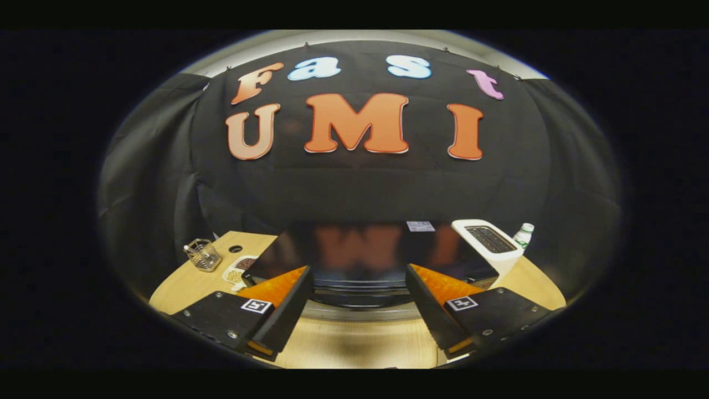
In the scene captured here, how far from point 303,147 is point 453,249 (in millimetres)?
592

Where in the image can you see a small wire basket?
(203, 255)

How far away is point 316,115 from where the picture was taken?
54.0 centimetres

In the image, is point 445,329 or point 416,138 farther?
point 416,138

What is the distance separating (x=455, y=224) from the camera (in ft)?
1.553

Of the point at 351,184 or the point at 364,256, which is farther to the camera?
the point at 351,184

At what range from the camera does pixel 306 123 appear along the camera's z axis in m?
0.557

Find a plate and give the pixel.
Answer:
[239, 271]

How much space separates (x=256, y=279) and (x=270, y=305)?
16.4cm

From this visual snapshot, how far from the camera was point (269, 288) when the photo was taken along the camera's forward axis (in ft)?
0.333

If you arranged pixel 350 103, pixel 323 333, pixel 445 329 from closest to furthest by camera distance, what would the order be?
pixel 445 329
pixel 323 333
pixel 350 103

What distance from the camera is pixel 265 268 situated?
0.221 m

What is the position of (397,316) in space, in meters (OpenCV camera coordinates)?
(0.075, 0.252, 0.294)

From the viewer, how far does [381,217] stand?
69.1cm

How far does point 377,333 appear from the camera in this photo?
10.32 inches

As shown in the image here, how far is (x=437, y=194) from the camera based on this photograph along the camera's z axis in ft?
2.080

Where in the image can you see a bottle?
(524,235)

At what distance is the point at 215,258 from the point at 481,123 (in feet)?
3.632

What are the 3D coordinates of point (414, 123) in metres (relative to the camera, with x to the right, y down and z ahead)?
(0.183, -0.319, 0.529)

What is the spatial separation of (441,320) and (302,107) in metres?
0.707
